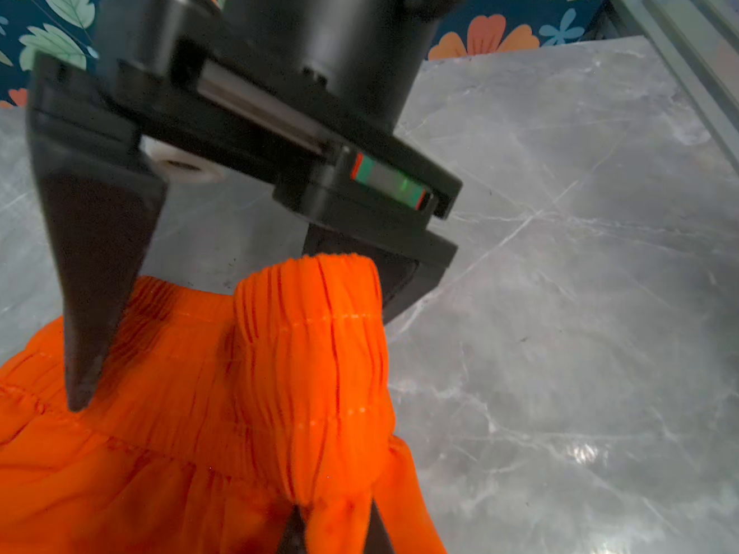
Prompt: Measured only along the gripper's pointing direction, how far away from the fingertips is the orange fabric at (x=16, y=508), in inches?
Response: Along where the gripper points, the separation between its tips and the orange fabric at (x=16, y=508) is 1.2 inches.

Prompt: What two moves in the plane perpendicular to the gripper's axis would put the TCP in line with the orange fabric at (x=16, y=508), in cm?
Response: In the gripper's frame, pointing the fingers straight at the orange fabric at (x=16, y=508) calls for a shift of 11.9 centimeters left and 4.4 centimeters down.

